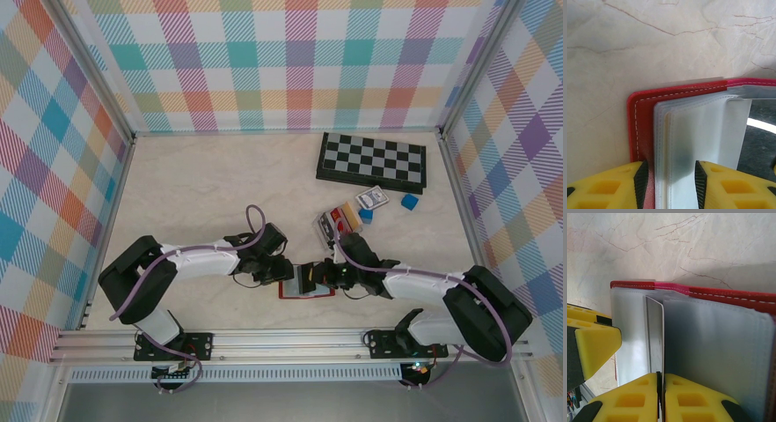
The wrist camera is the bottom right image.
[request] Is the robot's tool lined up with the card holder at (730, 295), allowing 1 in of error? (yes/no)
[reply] No.
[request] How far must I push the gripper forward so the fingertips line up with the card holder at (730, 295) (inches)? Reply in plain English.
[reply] About 0.4 in.
